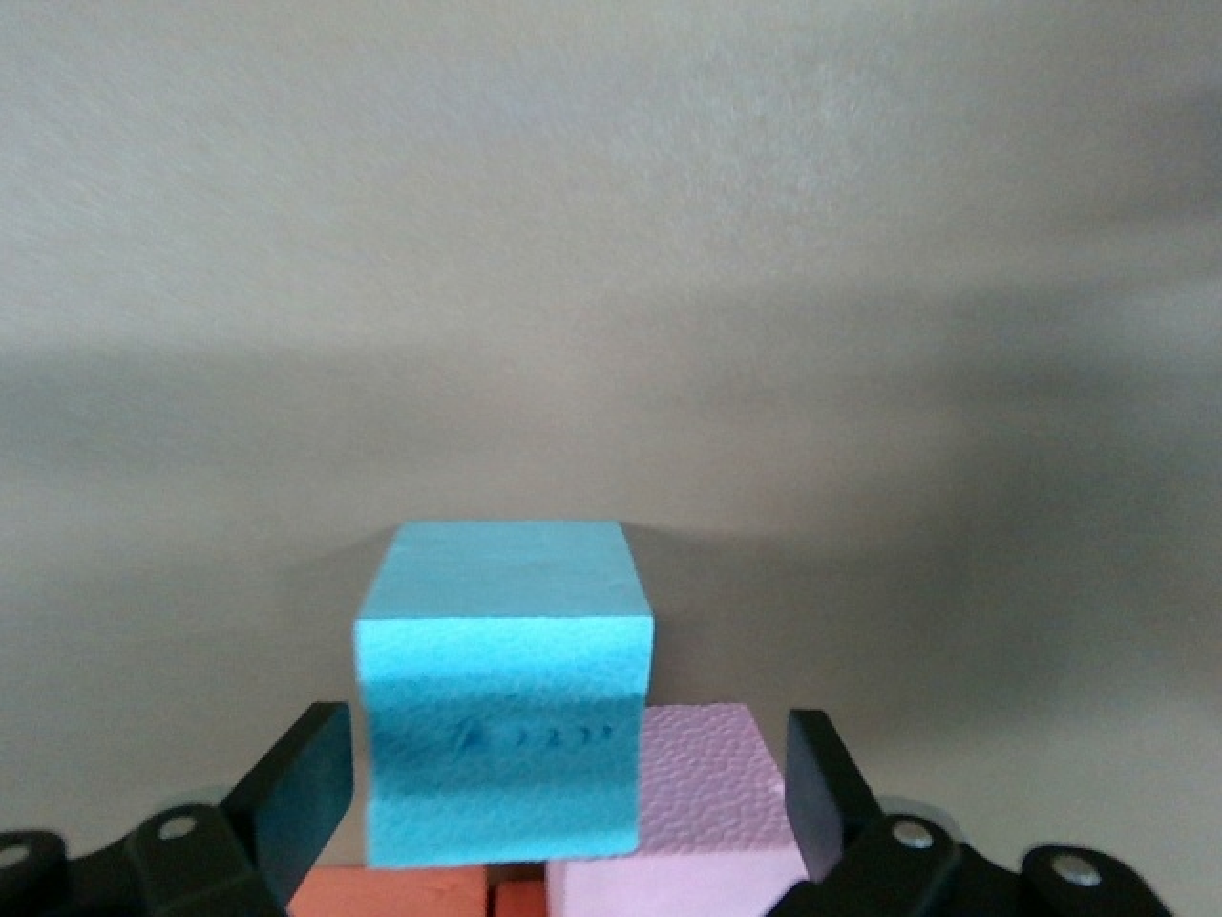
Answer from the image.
the block at column 503, row 635 physical width (centimetres) = 5.6
the block at column 503, row 635 tip-to-tip length (centimetres) = 8.0
the block at column 503, row 635 depth value (centimetres) = 14.4
